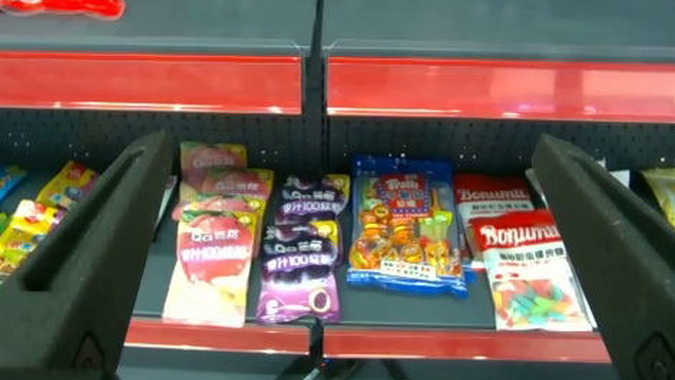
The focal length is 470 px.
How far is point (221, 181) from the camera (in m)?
0.753
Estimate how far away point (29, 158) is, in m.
0.800
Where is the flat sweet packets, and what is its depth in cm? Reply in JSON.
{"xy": [407, 227], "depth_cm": 67.2}
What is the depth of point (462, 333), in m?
0.605
